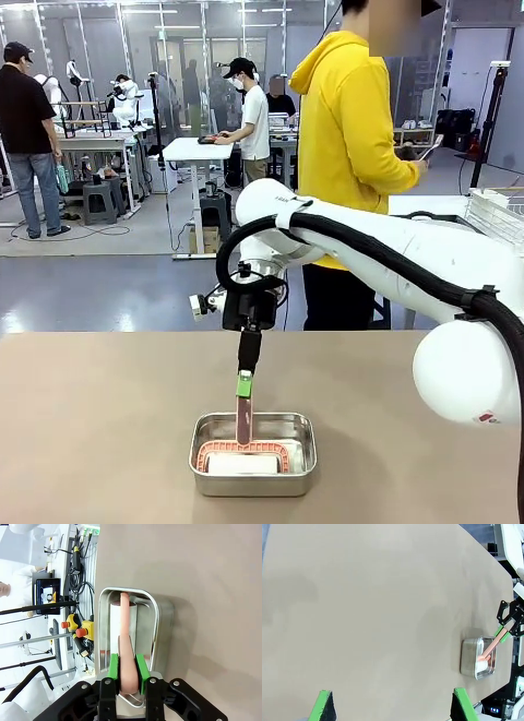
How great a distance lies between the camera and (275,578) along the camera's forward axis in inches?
9.89

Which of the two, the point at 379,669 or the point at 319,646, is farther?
the point at 379,669

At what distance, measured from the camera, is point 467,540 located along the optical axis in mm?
654

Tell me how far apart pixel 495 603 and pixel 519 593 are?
39.0 centimetres

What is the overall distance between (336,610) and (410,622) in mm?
172

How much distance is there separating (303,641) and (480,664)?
20.79 inches

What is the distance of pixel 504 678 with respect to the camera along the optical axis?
960 millimetres

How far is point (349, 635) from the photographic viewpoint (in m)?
0.34

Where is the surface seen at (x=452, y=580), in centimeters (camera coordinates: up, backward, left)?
(11.9, -56.7, -16.5)

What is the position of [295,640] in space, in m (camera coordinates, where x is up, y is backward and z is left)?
(-0.023, -0.271, 0.134)

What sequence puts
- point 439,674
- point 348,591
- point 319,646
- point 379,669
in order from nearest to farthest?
point 319,646 < point 348,591 < point 379,669 < point 439,674

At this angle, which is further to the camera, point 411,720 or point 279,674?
point 411,720

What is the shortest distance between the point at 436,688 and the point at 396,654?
0.18 meters

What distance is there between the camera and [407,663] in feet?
1.41

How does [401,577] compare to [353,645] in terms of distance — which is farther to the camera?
[401,577]

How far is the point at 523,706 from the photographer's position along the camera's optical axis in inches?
80.36

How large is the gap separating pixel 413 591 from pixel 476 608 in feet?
1.08

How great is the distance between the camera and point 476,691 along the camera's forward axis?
69.1 cm

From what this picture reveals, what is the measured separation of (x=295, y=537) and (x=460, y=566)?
0.48 m

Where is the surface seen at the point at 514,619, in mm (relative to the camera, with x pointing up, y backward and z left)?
(14, -548, -353)

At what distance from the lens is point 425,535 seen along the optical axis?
0.48 meters

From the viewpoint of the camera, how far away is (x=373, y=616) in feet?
1.21

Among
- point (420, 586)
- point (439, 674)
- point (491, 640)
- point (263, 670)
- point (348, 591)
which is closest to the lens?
point (263, 670)
